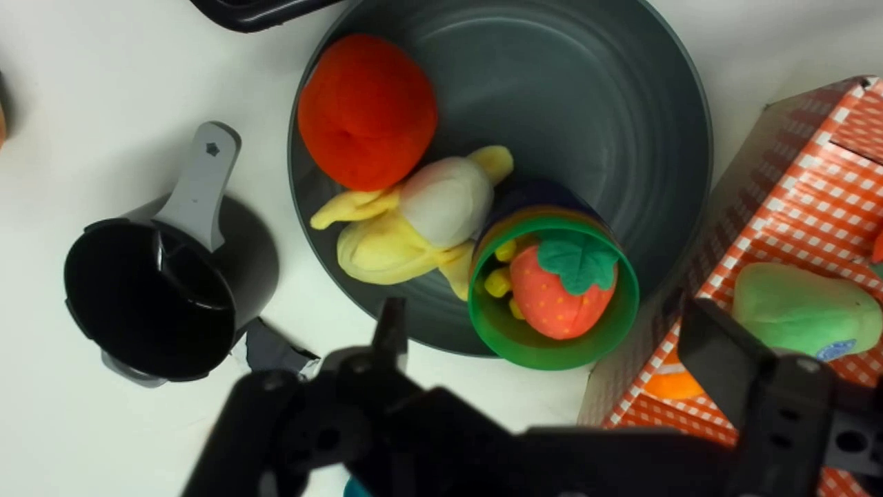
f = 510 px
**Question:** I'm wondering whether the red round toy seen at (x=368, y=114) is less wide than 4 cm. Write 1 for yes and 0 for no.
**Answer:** 0

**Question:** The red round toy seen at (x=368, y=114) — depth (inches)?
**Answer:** 9.9 in.

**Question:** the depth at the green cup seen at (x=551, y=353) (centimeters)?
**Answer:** 25.7 cm.

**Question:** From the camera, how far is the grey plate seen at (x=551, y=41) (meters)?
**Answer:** 0.295 m.

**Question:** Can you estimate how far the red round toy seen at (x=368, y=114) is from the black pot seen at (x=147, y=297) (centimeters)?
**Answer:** 24.4 cm.

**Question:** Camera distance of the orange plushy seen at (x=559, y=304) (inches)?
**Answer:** 8.9 in.

